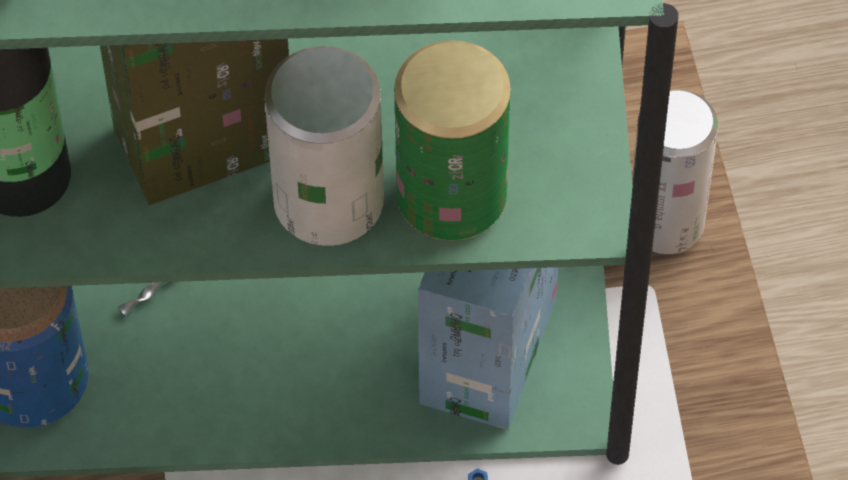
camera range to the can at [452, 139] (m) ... 1.78
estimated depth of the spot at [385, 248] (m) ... 1.88
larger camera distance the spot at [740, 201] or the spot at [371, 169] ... spot at [740, 201]
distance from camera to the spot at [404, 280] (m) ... 2.15
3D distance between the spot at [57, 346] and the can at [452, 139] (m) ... 0.37
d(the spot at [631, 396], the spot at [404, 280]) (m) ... 0.22
